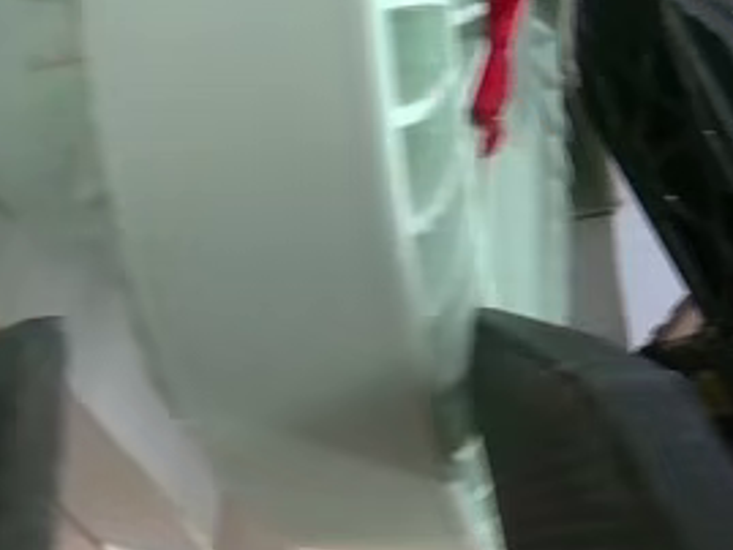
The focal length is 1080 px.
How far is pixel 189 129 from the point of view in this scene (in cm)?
7.4

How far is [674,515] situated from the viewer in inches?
2.59

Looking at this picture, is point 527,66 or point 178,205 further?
point 527,66

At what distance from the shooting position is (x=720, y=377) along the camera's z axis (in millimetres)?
186

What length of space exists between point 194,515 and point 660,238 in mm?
92

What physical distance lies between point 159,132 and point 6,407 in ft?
0.07

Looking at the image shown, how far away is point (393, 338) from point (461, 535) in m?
0.03

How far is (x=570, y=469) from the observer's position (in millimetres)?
76

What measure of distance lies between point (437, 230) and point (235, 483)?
0.100ft

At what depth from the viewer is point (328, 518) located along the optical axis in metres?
0.10

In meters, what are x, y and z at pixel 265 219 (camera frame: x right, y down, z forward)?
(-0.007, -0.004, 0.077)

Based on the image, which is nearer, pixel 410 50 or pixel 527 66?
pixel 410 50

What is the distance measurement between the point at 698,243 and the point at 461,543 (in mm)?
101

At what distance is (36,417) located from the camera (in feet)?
0.26

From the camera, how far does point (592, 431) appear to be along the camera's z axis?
2.93 inches

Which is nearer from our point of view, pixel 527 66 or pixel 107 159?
pixel 107 159

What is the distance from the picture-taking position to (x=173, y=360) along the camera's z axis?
84 mm

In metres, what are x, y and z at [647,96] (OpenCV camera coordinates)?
(0.044, -0.029, 0.179)

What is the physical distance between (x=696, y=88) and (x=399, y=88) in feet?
0.34

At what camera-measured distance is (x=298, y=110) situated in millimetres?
74

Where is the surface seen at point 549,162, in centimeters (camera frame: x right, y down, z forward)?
(2.8, -1.8, 17.5)
